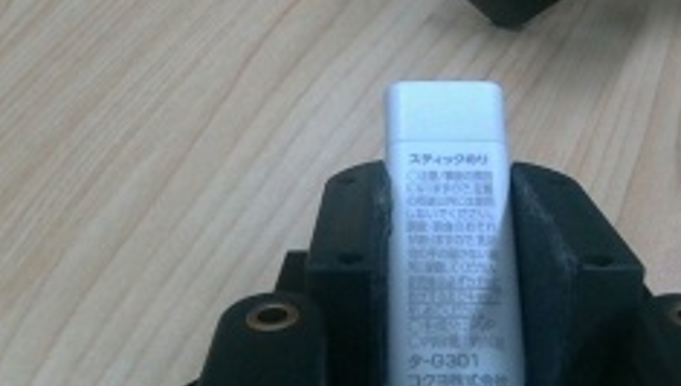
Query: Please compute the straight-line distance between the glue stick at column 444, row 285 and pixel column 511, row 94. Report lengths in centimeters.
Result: 10.0cm
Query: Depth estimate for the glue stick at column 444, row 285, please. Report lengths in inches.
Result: 3.6in
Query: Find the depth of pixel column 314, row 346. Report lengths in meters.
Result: 0.069m
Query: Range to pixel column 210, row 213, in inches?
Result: 6.6in
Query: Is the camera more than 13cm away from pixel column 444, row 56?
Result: Yep
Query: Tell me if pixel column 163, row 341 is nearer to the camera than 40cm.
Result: Yep
